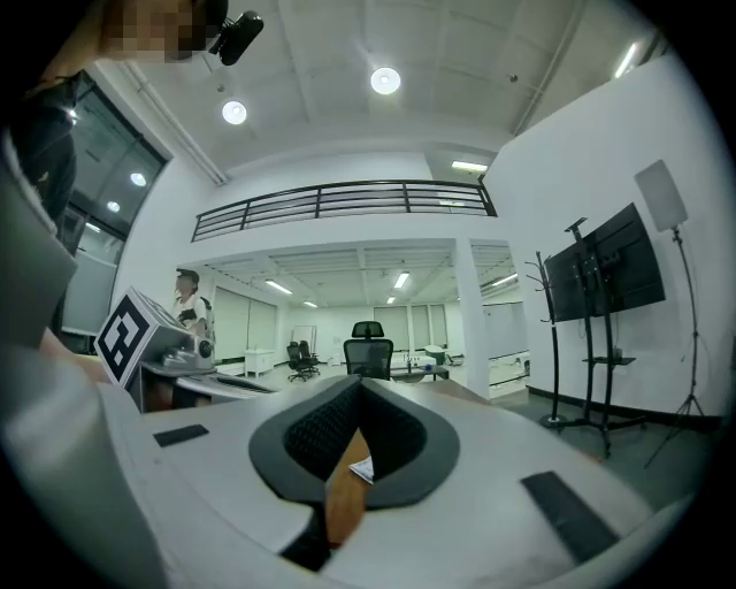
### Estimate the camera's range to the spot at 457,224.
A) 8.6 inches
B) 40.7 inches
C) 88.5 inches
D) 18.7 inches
C

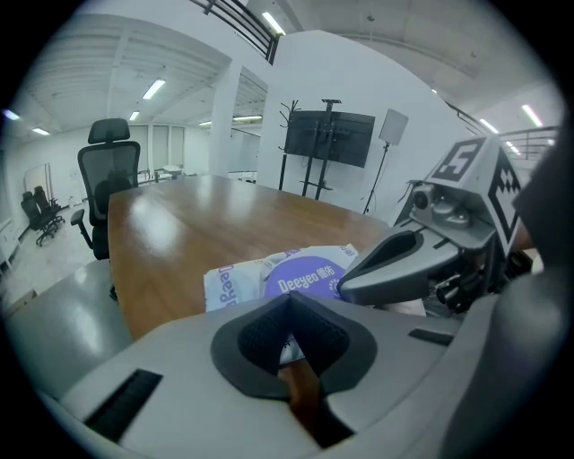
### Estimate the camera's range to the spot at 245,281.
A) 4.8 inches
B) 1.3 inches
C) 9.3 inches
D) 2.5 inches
A

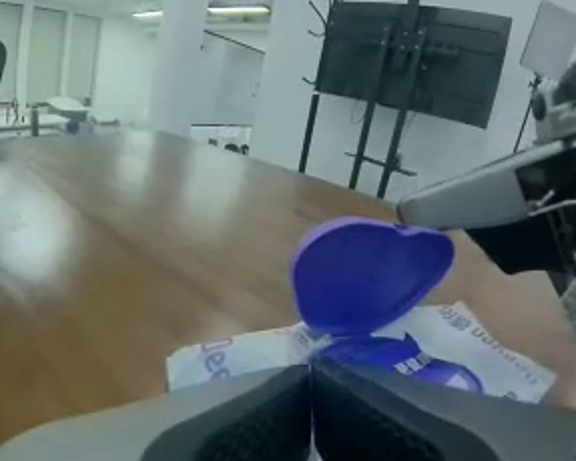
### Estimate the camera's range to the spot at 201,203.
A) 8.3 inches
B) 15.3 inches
B

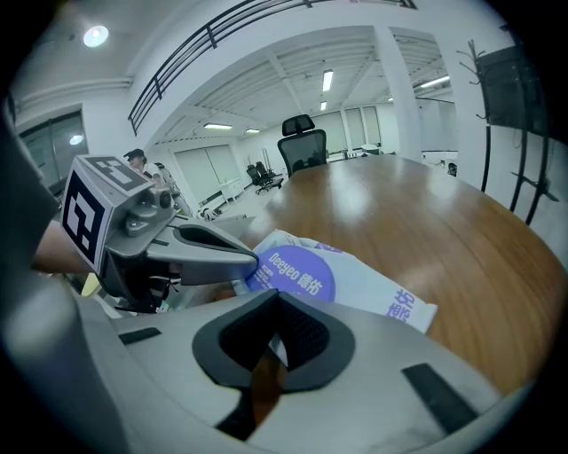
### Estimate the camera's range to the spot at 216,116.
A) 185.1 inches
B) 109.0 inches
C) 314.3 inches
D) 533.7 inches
B

